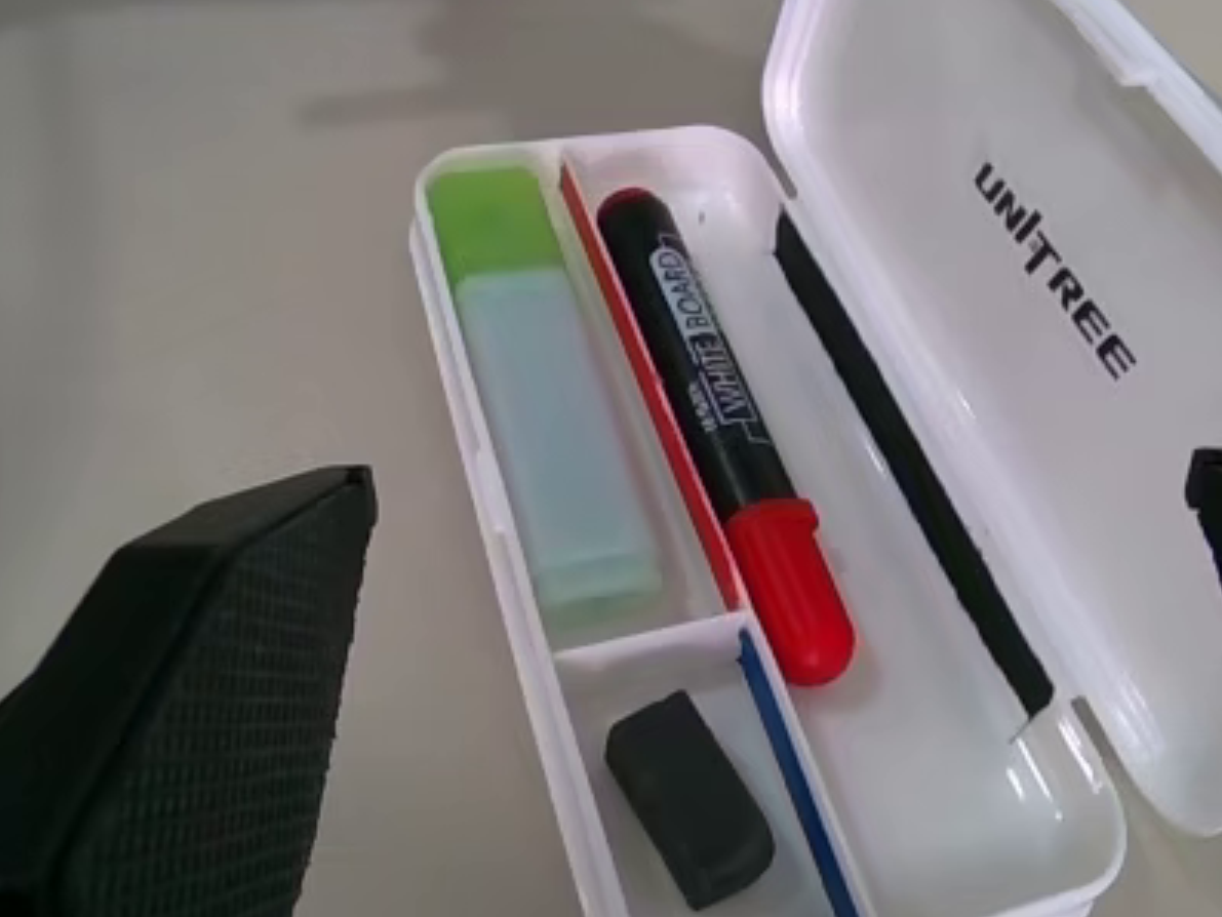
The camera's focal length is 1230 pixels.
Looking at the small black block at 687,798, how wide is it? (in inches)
around 0.7 in
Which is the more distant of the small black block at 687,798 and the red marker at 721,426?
the red marker
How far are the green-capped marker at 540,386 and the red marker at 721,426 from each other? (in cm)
around 4.4 cm
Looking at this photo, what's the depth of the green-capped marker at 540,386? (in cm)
around 27.1 cm
